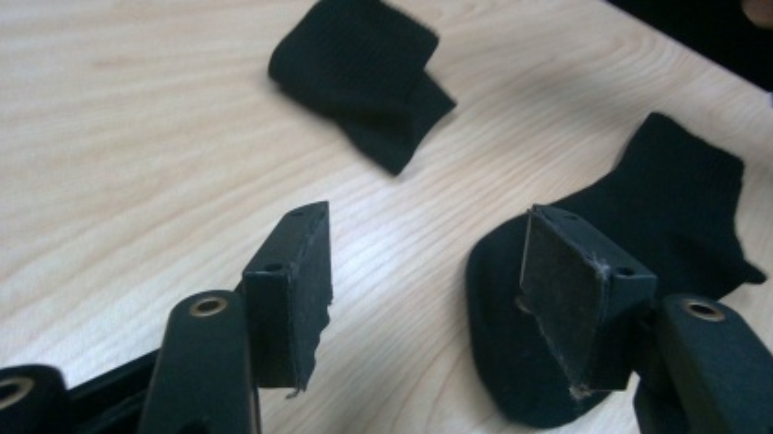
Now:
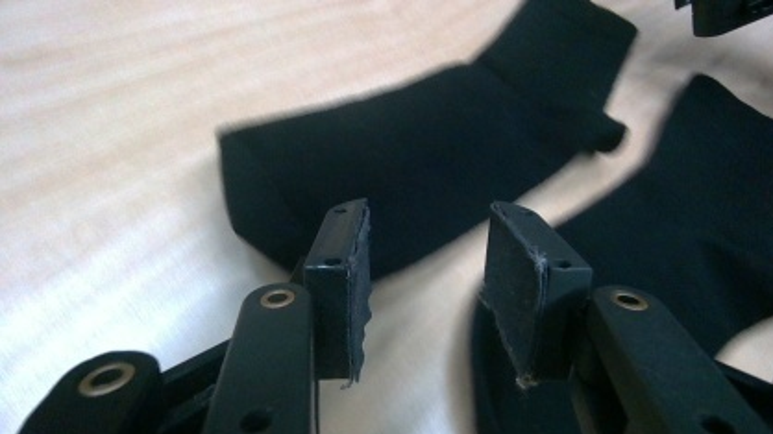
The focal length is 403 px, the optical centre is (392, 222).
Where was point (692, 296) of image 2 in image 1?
[661, 273]
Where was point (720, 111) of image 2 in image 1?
[676, 139]
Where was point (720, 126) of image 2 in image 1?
[677, 149]
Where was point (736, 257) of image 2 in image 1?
[698, 245]
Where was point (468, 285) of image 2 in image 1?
[463, 248]
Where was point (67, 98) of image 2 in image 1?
[136, 94]
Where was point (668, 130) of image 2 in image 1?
[633, 150]
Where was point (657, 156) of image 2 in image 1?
[624, 168]
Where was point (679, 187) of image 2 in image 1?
[645, 191]
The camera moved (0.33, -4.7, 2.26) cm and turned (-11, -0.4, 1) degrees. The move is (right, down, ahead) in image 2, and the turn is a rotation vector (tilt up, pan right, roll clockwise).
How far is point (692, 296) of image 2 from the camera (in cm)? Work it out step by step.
Same point in image 1: (661, 273)
Lens distortion: small
With the camera's turn undone = (661, 273) rotated by (11, 0.4, -1) degrees = (664, 191)
Parallax in y = 191 − 296 = -105 px
Pixels from centre = 191 − 222 = -31 px
Depth = (focal length × move down − pixels from centre × move ahead) / parallax = (403 × (-4.7) − (-31) × 2.26) / (-105) = (-1894.1 − (-70.06)) / (-105) = -1824.04 / (-105) = 17.4 cm
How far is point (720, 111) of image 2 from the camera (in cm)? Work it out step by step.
Same point in image 1: (676, 139)
Lens distortion: small
With the camera's turn undone = (676, 139) rotated by (11, 0.4, -1) degrees = (696, 48)
Parallax in y = 48 − 111 = -63 px
Pixels from centre = 48 − 222 = -174 px
Depth = (focal length × move down − pixels from centre × move ahead) / parallax = (403 × (-4.7) − (-174) × 2.26) / (-63) = (-1894.1 − (-393.24)) / (-63) = -1500.86 / (-63) = 23.8 cm
